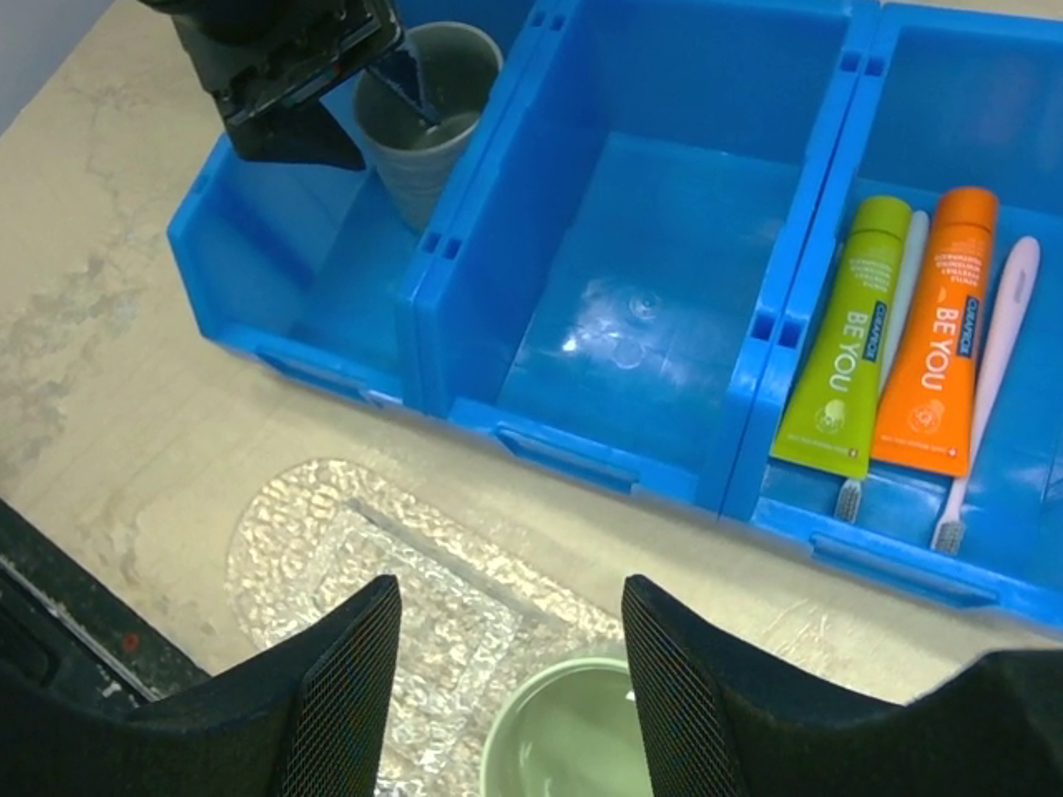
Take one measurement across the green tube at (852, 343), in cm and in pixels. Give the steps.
Real size ≈ 15.1 cm
Edge pixels: (817, 469), (894, 197)
Size in the image = √((894 - 817)² + (469 - 197)²) = 283 px
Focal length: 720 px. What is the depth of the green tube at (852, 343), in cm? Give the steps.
Distance = focal length × real size / size in the image = 720 × 15.1 / 283 = 38.4 cm
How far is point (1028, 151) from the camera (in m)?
0.353
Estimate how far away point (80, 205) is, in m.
0.553
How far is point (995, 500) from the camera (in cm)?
34.5
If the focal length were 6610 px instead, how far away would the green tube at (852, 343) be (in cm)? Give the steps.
Distance = focal length × real size / size in the image = 6610 × 15.1 / 283 = 352.7 cm
